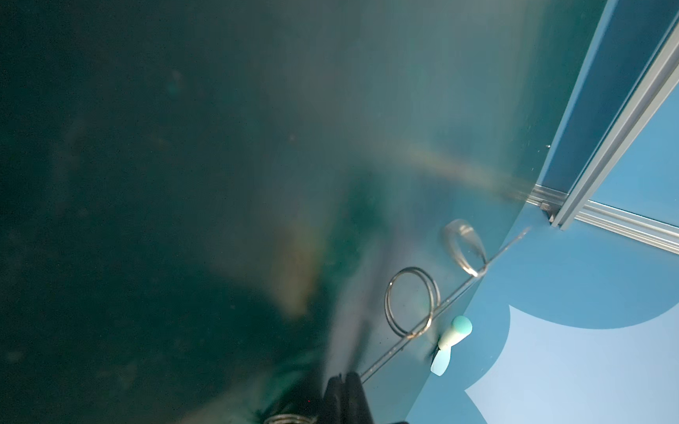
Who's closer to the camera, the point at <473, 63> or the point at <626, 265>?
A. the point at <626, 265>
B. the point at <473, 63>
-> B
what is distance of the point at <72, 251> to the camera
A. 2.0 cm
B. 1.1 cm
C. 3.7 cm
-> C
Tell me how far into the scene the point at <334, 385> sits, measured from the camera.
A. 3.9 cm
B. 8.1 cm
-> B
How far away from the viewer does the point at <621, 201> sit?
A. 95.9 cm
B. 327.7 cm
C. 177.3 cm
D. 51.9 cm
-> D
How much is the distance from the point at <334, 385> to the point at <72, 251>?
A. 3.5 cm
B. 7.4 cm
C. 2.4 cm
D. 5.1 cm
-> B
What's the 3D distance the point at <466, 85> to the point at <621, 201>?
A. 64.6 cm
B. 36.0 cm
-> A
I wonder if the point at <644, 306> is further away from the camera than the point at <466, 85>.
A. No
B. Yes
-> B
